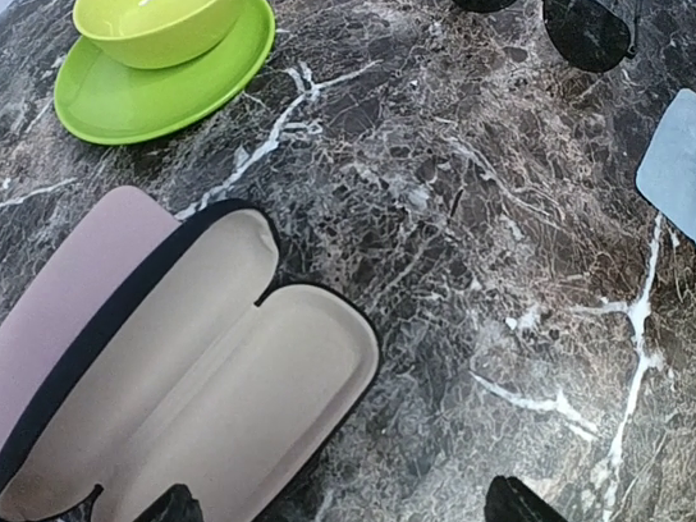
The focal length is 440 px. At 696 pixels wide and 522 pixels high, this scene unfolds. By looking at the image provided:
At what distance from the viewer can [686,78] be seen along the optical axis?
25.5cm

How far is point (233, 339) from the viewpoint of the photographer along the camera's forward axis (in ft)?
0.57

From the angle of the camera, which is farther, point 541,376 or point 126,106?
point 126,106

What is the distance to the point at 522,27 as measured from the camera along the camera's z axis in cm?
26.4

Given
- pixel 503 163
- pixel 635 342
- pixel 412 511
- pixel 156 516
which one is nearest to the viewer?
pixel 156 516

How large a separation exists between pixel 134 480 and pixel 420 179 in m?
0.20

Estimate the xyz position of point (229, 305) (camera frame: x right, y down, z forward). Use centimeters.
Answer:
(-4.7, 1.8, 17.1)

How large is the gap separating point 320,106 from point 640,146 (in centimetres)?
20.1

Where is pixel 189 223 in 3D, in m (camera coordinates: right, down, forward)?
(-0.049, -0.012, 0.130)

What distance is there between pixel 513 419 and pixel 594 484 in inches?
2.20

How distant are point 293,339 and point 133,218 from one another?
0.296 ft

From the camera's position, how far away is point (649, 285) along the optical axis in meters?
0.20

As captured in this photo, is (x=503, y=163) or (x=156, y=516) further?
(x=503, y=163)

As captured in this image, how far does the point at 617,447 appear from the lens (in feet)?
0.57

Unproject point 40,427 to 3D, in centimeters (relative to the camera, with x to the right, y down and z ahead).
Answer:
(-9.6, 5.2, 10.7)

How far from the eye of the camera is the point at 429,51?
0.25 meters

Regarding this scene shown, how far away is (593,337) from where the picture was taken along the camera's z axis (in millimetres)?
191

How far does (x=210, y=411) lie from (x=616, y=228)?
22.5 cm

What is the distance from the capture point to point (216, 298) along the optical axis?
0.554 ft

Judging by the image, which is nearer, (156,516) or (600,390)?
(156,516)

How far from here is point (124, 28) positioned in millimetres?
238

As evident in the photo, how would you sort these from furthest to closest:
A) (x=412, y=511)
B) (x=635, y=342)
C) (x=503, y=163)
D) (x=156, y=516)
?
1. (x=503, y=163)
2. (x=635, y=342)
3. (x=412, y=511)
4. (x=156, y=516)

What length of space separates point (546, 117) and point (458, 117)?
2.24 inches
